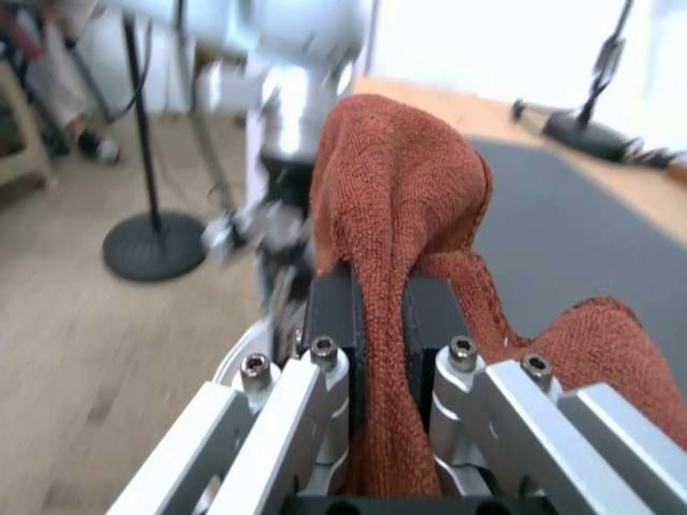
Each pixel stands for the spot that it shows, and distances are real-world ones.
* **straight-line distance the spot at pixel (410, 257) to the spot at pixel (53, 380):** 1202 millimetres.
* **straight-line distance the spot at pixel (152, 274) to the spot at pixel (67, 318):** 260 millimetres.
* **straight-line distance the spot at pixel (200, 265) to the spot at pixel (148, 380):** 447 millimetres.
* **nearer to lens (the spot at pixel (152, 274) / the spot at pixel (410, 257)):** The spot at pixel (410, 257).
